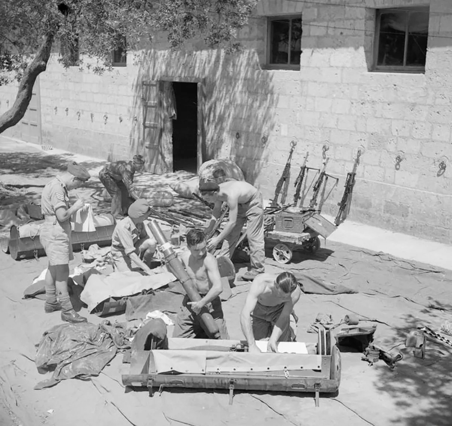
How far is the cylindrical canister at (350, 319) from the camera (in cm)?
732.8
